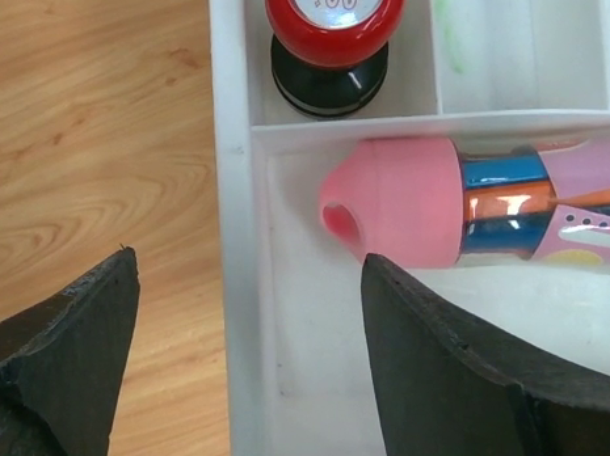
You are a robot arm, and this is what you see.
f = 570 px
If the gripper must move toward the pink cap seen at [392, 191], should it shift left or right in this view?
right
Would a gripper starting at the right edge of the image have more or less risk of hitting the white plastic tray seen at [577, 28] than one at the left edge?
more
